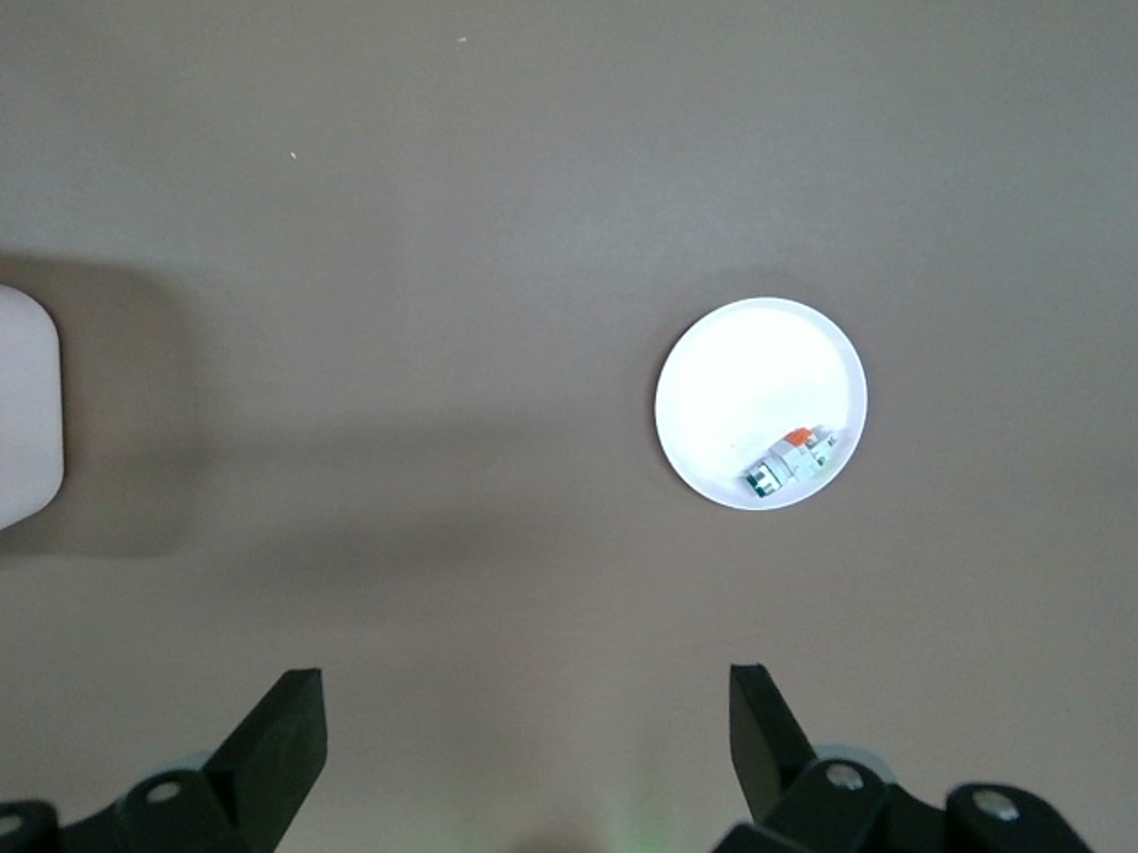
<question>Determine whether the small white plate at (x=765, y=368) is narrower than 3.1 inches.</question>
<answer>No</answer>
